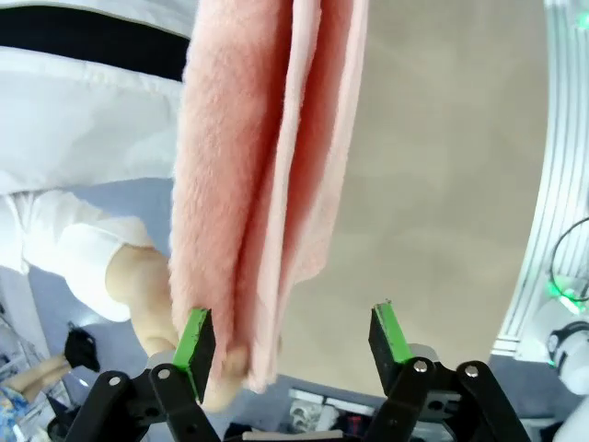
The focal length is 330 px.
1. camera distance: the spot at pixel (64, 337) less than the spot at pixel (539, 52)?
no
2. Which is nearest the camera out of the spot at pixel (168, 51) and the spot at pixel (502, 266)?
Of the two, the spot at pixel (168, 51) and the spot at pixel (502, 266), the one nearest the camera is the spot at pixel (168, 51).
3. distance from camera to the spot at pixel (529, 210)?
Measured from the camera, the spot at pixel (529, 210) is 0.490 m away.
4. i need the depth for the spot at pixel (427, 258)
The spot at pixel (427, 258) is at a depth of 0.570 m.
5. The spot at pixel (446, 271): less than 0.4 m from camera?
no
